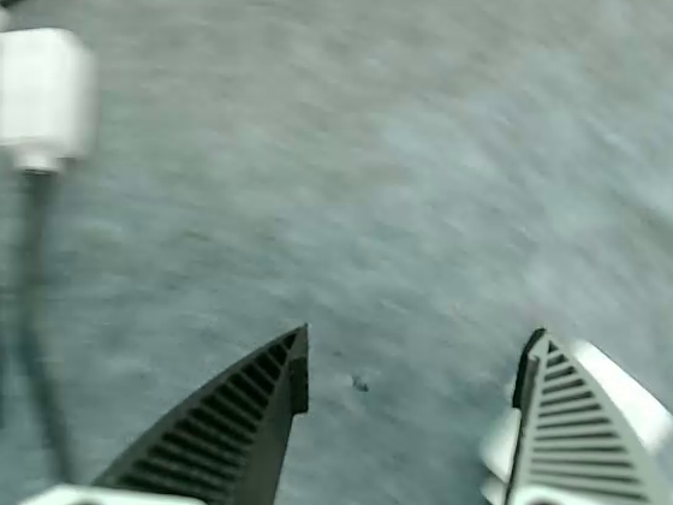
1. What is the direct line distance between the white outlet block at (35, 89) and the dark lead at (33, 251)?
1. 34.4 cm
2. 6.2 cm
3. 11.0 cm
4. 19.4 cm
2.
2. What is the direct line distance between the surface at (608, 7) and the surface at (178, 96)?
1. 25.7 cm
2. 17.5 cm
2.
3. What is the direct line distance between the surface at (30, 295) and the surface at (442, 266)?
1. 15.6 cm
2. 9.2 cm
1.
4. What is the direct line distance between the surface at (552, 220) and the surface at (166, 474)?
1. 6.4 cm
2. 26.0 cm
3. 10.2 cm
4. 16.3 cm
4.
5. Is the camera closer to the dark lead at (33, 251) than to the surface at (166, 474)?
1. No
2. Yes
1.
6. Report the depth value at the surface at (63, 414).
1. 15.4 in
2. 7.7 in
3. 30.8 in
2.
